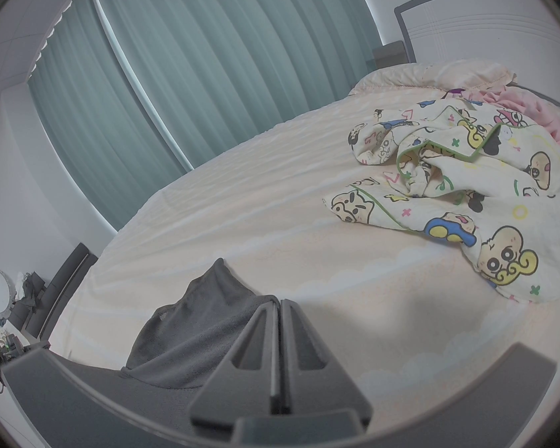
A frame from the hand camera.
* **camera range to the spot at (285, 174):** 0.322 m
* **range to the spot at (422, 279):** 0.102 m
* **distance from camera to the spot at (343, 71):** 0.946 m
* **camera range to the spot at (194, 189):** 0.571 m
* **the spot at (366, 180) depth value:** 0.197 m
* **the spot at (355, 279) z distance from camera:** 0.128 m
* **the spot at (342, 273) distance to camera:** 0.136 m
